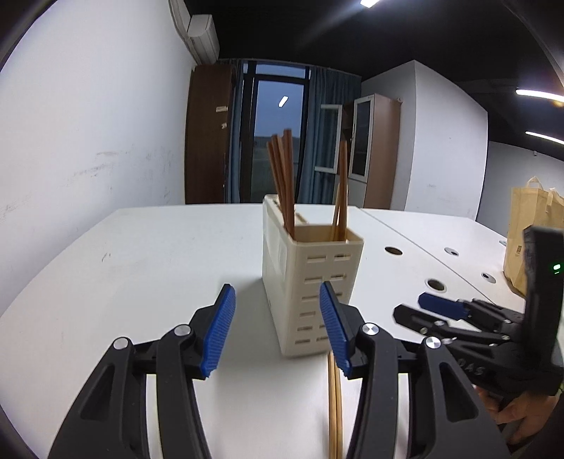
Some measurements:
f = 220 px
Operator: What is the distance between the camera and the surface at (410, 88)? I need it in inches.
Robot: 63.4
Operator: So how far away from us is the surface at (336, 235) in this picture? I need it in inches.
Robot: 9.3
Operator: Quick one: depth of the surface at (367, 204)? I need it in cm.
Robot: 221.7
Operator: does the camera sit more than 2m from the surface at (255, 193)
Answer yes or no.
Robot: Yes.
